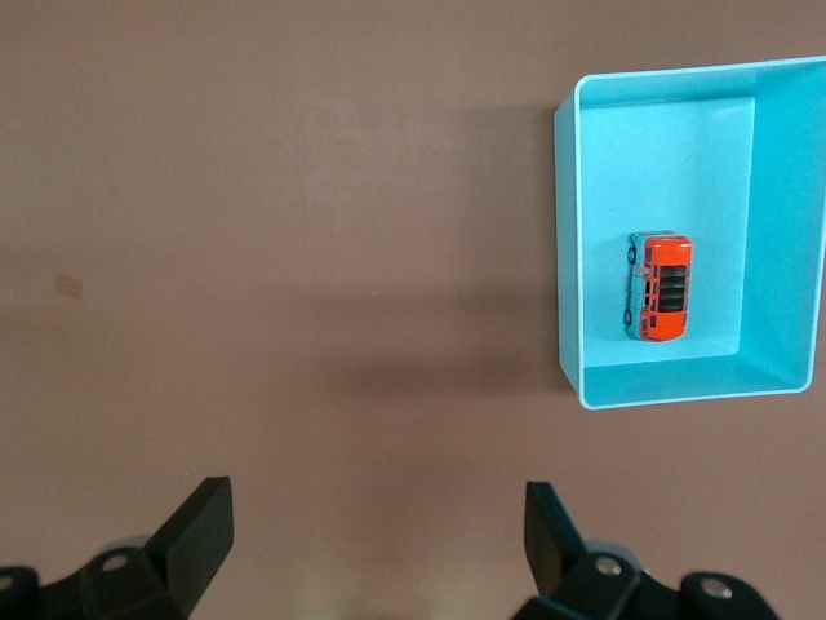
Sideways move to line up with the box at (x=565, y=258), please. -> 176 mm right
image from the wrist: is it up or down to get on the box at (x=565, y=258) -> up
